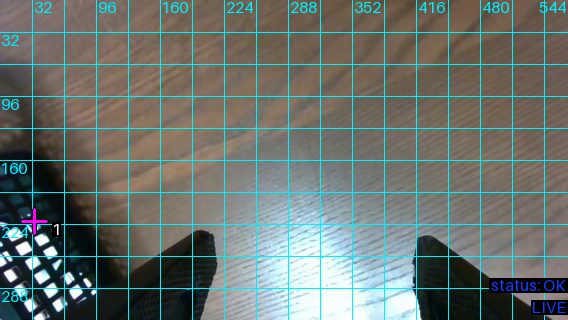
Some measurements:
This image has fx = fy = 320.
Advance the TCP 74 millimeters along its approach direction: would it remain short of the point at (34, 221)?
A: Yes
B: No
A
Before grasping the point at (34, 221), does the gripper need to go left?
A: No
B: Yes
B
